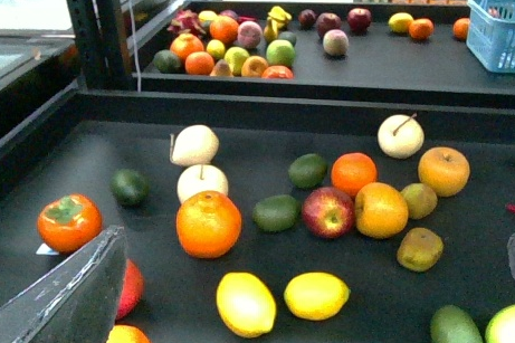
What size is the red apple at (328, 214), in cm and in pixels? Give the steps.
Actual size ~ 7.9 cm
Edges: (328, 187), (328, 238)
Apparent size = 238 - 187 = 51 px
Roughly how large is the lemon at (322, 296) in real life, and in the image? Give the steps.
Actual size ~ 8.4 cm
Edges: (284, 296), (349, 296)
Apparent size = 349 - 284 = 65 px
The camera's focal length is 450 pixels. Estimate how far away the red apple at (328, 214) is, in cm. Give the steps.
Distance from the camera = focal length * actual size / apparent size = 450 * 7.9 / 51 = 69.7 cm
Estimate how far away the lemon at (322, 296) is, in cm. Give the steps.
Distance from the camera = focal length * actual size / apparent size = 450 * 8.4 / 65 = 58.2 cm
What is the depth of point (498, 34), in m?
1.35
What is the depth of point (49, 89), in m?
0.99
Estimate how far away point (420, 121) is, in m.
0.96
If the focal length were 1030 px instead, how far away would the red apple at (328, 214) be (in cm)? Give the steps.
Distance from the camera = focal length * actual size / apparent size = 1030 * 7.9 / 51 = 159.5 cm
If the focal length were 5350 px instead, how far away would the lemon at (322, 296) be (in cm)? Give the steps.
Distance from the camera = focal length * actual size / apparent size = 5350 * 8.4 / 65 = 691.4 cm
